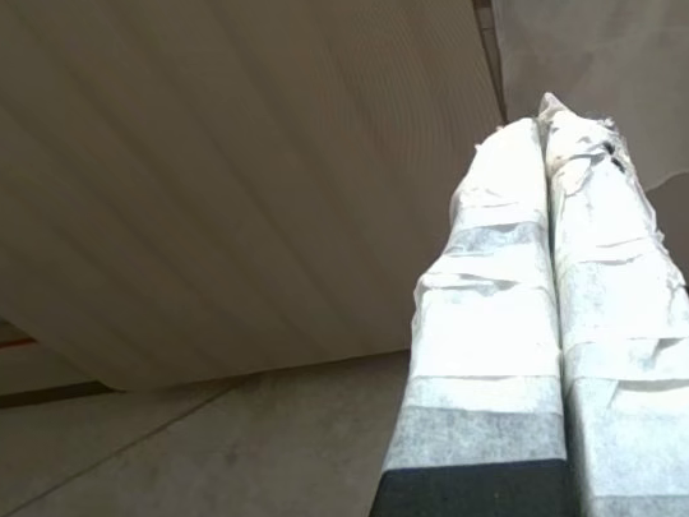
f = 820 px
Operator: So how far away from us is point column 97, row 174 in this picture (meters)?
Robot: approximately 0.522m
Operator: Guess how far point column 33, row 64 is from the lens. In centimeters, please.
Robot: approximately 43.8cm
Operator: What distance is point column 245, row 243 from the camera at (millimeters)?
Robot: approximately 594mm
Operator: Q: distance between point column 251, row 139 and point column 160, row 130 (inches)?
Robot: approximately 2.0in
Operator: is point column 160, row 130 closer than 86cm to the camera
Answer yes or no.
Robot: yes
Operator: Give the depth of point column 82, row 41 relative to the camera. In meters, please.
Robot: approximately 0.422m
